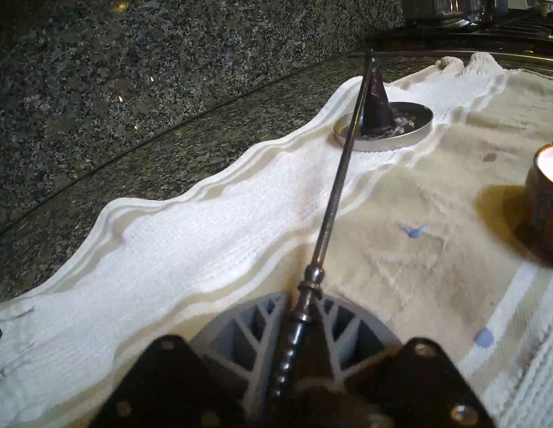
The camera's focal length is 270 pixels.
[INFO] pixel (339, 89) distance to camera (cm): 28.0
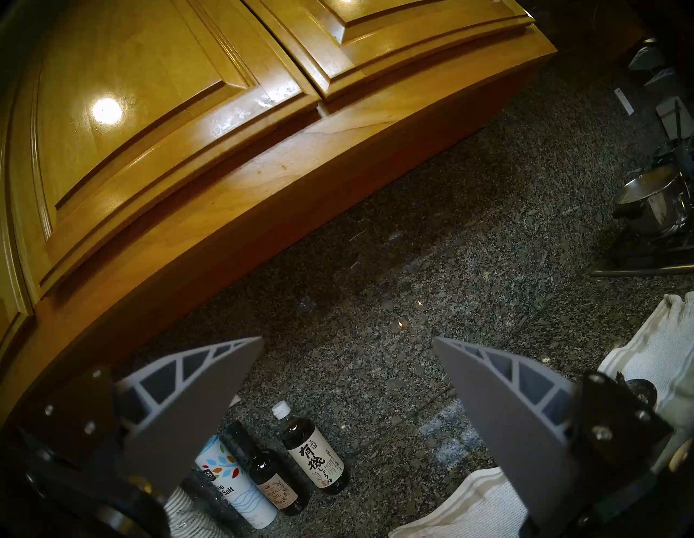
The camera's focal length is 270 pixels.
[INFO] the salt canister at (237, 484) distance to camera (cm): 45.2
